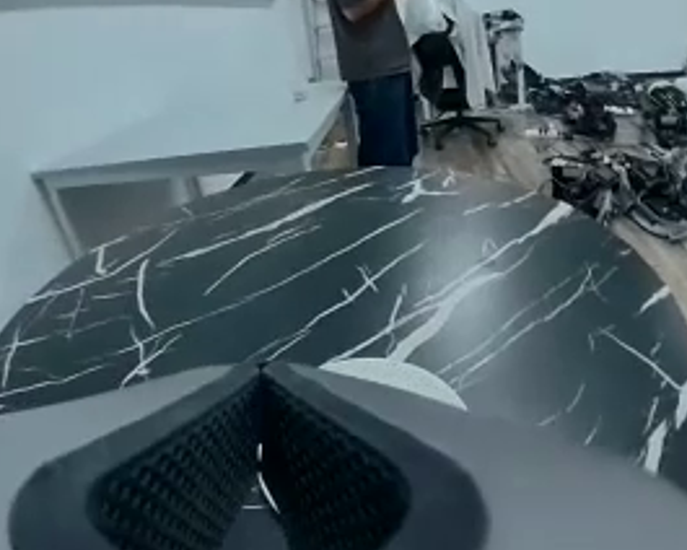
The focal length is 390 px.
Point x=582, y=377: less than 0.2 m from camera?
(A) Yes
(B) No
(B) No
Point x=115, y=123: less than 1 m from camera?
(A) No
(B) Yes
(A) No
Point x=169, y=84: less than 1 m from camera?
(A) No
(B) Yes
(A) No
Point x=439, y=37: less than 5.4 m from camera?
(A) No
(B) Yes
(B) Yes
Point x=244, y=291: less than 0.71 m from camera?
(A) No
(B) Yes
(B) Yes
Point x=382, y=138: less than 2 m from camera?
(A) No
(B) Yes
(B) Yes
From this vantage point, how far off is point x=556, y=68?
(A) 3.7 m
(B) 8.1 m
(A) 3.7 m
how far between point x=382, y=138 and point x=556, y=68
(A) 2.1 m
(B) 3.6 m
(B) 3.6 m
